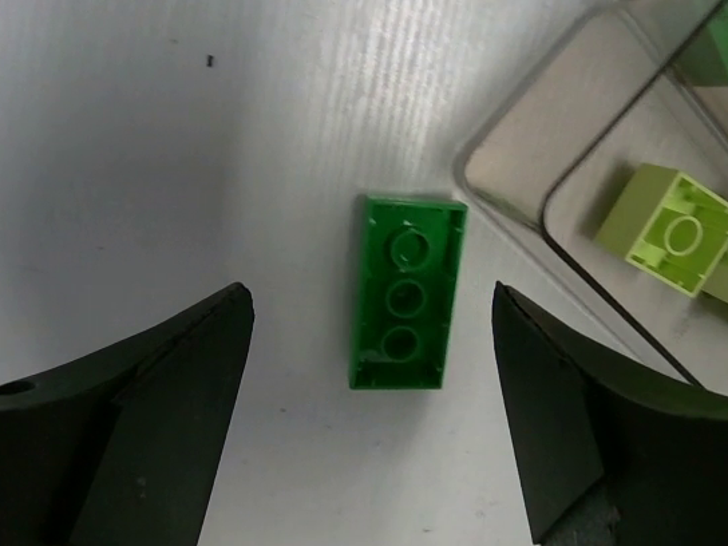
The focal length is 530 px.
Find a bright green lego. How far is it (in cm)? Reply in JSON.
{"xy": [669, 226], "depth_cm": 16.5}
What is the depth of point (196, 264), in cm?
16.4
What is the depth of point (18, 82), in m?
0.141
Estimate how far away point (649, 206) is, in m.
0.164
